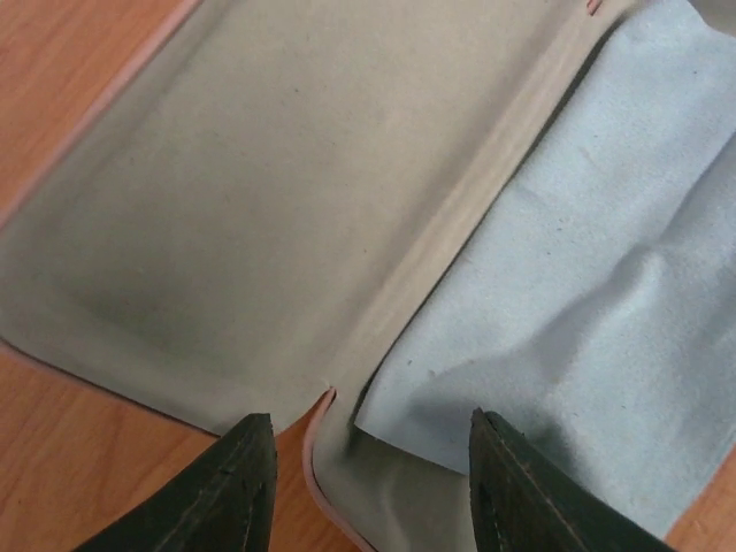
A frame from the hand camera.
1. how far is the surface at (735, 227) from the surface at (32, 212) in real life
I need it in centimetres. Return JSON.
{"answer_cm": 22.1}
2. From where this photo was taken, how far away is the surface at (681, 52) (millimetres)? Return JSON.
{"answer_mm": 124}
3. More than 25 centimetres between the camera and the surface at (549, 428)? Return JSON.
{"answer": false}
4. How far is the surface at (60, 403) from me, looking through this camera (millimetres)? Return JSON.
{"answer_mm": 139}
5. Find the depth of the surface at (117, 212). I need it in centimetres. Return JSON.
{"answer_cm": 15.6}
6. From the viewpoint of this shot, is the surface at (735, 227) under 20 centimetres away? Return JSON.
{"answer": true}
